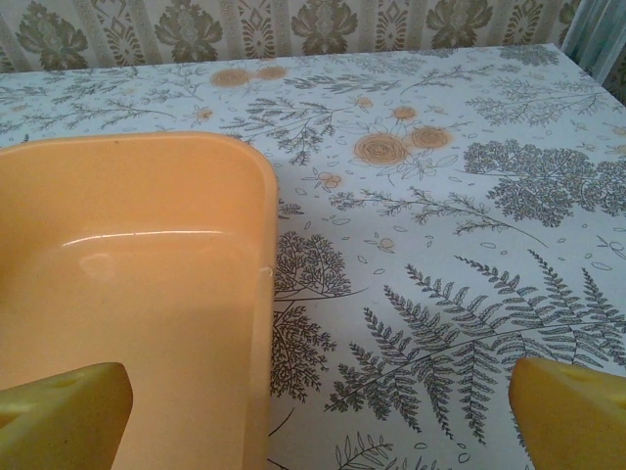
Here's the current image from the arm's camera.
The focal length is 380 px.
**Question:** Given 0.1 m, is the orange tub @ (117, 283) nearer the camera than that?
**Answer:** no

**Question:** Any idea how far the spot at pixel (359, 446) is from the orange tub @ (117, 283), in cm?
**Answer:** around 14.9 cm

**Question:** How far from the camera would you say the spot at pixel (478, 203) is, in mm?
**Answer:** around 245 mm

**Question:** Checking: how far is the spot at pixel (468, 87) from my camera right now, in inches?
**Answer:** around 13.6 in

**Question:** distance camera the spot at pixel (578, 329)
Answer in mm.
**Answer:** around 184 mm

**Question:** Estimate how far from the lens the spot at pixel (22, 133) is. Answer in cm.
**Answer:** around 31.8 cm

